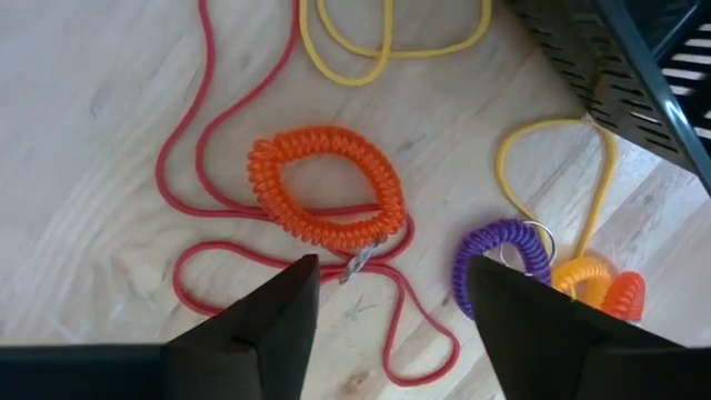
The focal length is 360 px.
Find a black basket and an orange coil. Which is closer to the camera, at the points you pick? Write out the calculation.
Black basket: at (626, 46), depth: about 8.4 cm
Orange coil: at (309, 140), depth: about 11.7 cm
Compare the depths: 8.4 < 11.7
Answer: black basket
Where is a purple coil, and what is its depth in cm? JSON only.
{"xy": [507, 231], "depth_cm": 15.0}
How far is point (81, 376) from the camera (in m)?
0.036
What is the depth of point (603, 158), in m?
0.161
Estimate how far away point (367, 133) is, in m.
0.128
